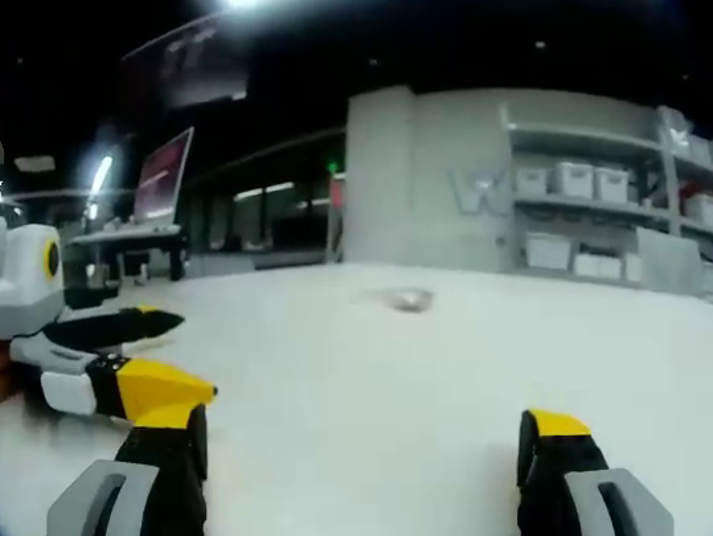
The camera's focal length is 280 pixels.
Between pixel (283, 457) and pixel (347, 110), the one lying at greater depth is pixel (347, 110).
Between pixel (347, 110) and pixel (422, 320), the distance is 350 centimetres.
A straight line from pixel (422, 264) to pixel (283, 457) would be 281 centimetres long.
Out of pixel (521, 94) and pixel (496, 303), the one further from the camera is pixel (521, 94).
The camera is separated from pixel (422, 264) by 282 centimetres.
Of pixel (250, 179) and pixel (422, 320), the one sitting further away is pixel (250, 179).
The Euclidean distance from pixel (521, 94) to pixel (250, 179) measures 418 centimetres.
